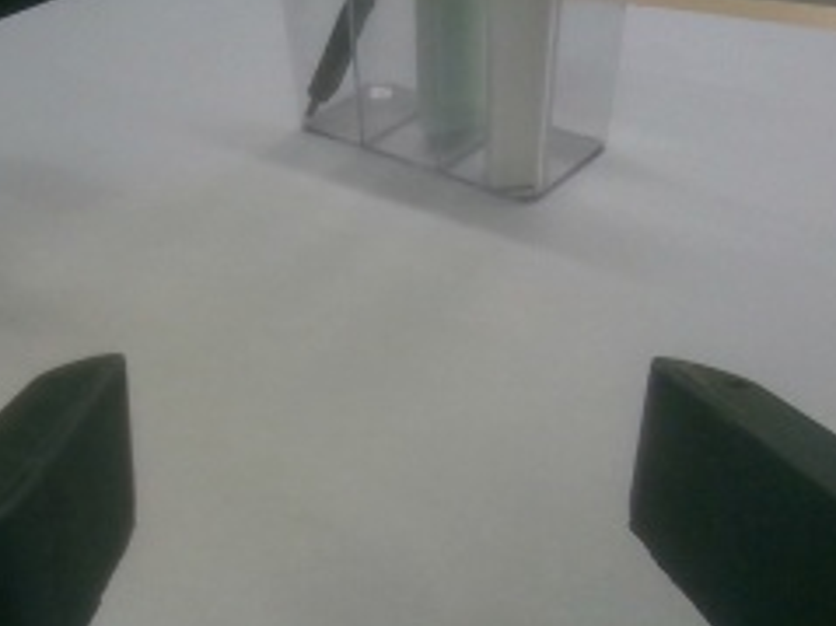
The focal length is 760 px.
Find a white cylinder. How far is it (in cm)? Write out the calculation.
Pixel: (519, 64)
Edge pixels: (487, 62), (554, 62)
Apparent span = 554 − 487 = 67 px
Actual span ≈ 2.2 cm
Depth = focal length × actual span / apparent span = 760 × 2.2 / 67 = 25.0 cm
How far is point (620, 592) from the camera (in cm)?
16.5
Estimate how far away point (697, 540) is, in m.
0.084
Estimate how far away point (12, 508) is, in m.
0.064
